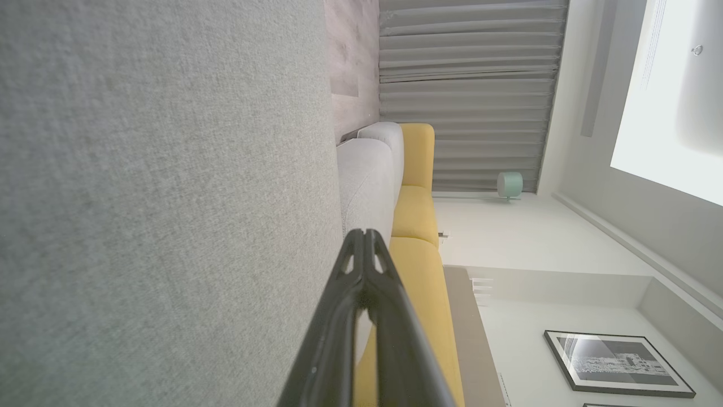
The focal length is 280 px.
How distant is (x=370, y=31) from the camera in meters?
2.541

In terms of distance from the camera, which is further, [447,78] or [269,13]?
[447,78]

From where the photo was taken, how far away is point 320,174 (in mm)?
326

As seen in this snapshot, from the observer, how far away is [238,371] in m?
0.181

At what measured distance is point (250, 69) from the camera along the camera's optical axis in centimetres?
18.6

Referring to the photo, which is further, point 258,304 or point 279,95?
point 279,95

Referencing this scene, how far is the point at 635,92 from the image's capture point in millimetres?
2105

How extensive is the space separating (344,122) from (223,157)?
5.746 ft

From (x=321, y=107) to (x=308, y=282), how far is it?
205 millimetres

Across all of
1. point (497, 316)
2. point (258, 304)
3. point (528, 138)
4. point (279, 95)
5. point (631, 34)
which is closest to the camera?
point (258, 304)

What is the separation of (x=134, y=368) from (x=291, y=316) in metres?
0.140

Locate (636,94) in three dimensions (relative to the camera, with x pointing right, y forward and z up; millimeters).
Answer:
(2211, 2096, 975)

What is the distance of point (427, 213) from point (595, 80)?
7.592 ft

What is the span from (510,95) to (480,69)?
1.478 feet

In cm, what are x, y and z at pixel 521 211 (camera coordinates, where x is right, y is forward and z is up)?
(166.3, 285.2, 4.4)

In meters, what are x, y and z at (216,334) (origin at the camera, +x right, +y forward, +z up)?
(-0.086, 0.162, -0.071)

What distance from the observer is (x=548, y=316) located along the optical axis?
1.716m

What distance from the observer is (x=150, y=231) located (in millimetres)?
121

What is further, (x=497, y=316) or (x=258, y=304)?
(x=497, y=316)

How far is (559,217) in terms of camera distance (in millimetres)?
2686

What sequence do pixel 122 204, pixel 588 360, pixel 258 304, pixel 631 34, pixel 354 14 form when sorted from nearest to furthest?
pixel 122 204 → pixel 258 304 → pixel 588 360 → pixel 354 14 → pixel 631 34

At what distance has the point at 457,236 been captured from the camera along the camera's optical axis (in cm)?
235.6

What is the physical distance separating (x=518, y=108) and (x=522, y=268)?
2.135m
